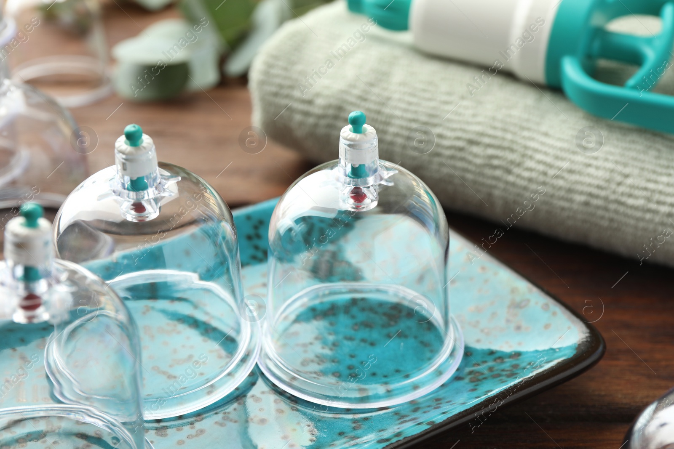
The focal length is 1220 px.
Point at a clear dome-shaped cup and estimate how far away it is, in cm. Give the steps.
Pixel: (165, 272)
Edge pixels: (116, 141), (217, 398)
Apparent size = √((217 - 116)² + (398 - 141)²) = 276 px
Actual size ≈ 7.6 cm
Distance = focal length × actual size / apparent size = 1220 × 7.6 / 276 = 33.6 cm
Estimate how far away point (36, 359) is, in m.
0.328
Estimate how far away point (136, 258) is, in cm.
33.8
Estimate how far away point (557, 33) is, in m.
0.388
